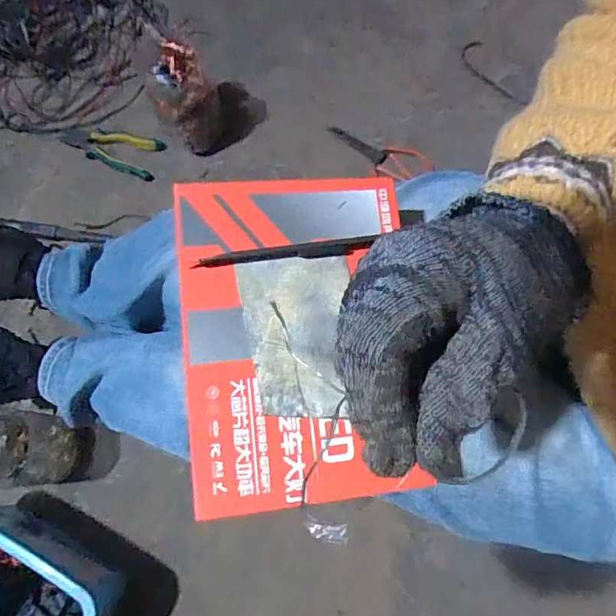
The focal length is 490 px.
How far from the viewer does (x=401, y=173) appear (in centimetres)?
82.0

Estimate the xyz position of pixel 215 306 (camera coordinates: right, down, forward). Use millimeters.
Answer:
(-58, -1, 309)

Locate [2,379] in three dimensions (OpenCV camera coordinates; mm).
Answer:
(-377, 88, 607)

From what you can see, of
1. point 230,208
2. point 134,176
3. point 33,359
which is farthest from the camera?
point 134,176

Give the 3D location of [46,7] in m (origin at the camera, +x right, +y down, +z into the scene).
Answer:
(-0.451, -0.518, 0.846)

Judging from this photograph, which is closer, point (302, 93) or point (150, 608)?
point (150, 608)

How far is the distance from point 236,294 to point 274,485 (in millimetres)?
120

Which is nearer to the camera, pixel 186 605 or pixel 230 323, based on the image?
pixel 230 323

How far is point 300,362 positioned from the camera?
0.307 metres

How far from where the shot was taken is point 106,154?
32.71 inches

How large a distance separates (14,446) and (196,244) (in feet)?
1.856

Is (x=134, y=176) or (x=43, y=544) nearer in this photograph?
(x=43, y=544)

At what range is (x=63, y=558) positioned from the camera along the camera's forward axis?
0.649 m

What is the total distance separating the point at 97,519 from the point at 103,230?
0.449 metres

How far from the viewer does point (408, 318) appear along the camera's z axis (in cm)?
16.6

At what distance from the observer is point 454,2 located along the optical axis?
0.889 metres

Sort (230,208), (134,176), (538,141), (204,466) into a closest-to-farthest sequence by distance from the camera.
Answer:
(538,141) < (204,466) < (230,208) < (134,176)

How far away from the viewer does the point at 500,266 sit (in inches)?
7.10

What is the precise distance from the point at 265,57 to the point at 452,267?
0.803m

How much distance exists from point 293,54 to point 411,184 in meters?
0.569

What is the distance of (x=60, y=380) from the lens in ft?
1.993

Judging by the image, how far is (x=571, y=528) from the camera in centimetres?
37.8

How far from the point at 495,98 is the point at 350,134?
0.871 feet
